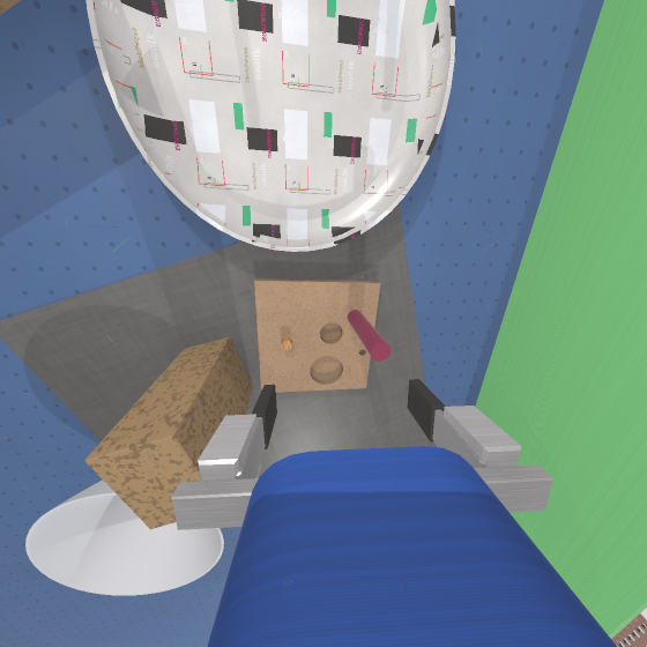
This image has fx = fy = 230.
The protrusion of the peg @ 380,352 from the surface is 7 cm.
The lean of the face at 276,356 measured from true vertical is 90°.
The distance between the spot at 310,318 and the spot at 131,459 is 15 cm.
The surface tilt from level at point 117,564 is 61°.
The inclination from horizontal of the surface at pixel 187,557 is 61°.
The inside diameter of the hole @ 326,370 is 3 cm.
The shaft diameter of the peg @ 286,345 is 1 cm.
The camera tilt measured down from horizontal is 67°.
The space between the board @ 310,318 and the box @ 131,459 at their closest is 1 cm.
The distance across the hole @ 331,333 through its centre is 2 cm.
